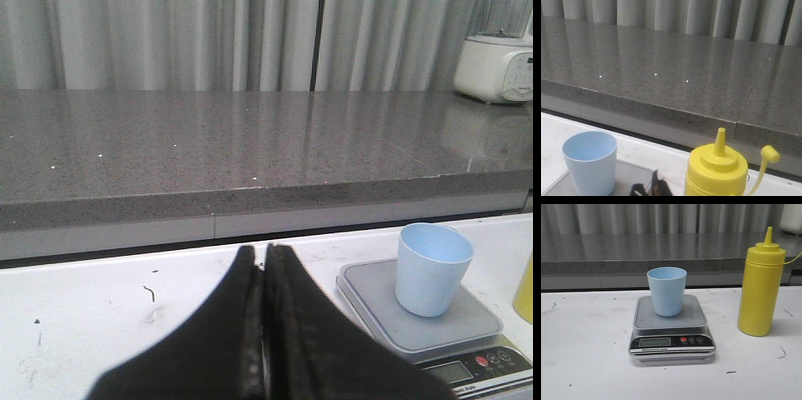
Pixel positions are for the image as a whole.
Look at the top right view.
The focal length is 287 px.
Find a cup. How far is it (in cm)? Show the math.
Location: (591, 164)
Opposite edges: (567, 166), (615, 166)
Apparent span = 615 - 567 = 48 px
Actual span ≈ 6.5 cm
Distance from the camera = focal length * actual span / apparent span = 287 * 6.5 / 48 = 38.9 cm
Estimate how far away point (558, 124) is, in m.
0.698
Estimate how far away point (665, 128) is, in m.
0.605
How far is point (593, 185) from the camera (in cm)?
39.7
